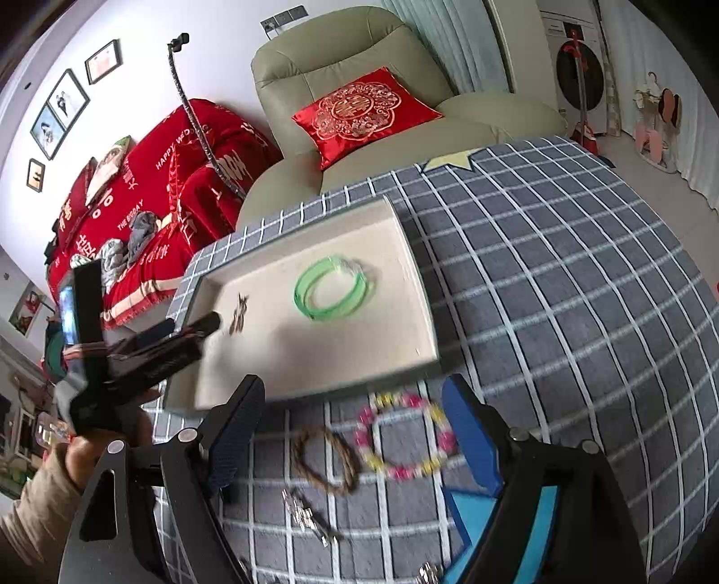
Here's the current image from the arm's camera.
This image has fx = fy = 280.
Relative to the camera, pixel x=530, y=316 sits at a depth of nineteen centimetres.
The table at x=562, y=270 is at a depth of twenty centimetres.
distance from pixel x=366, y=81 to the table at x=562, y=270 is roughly ninety-six centimetres
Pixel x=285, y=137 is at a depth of ninety-eight centimetres.
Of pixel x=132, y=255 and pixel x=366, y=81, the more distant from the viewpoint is pixel x=132, y=255.
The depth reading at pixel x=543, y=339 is seventeen centimetres.
